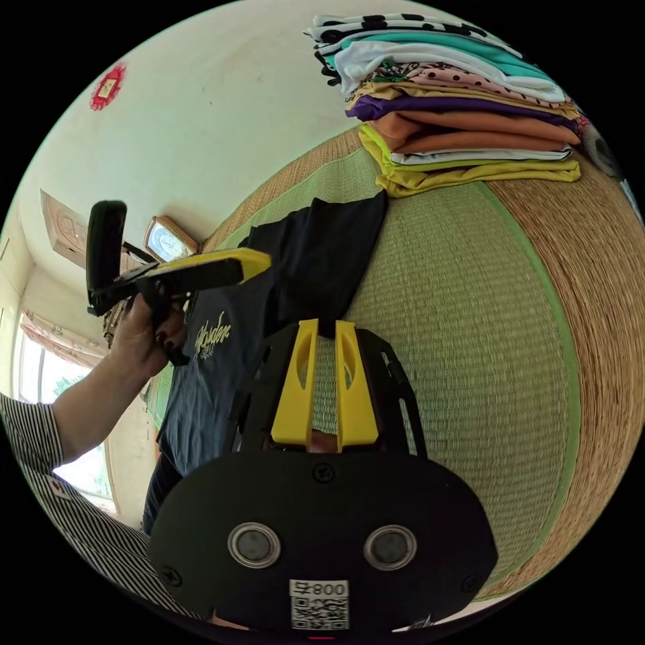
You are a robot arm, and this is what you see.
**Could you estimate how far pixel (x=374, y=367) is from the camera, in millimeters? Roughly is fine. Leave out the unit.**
84

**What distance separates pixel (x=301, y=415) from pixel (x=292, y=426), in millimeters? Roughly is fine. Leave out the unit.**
6

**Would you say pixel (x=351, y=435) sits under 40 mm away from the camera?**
no

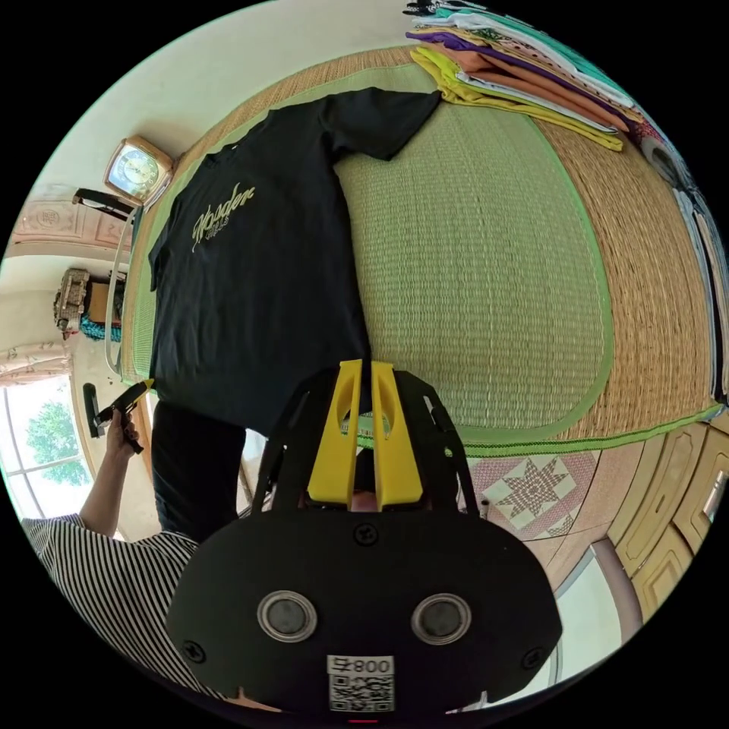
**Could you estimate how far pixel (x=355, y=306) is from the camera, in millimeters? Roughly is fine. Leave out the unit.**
191

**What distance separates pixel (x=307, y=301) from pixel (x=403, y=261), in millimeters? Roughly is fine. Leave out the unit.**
102

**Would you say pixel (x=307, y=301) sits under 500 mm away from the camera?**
yes

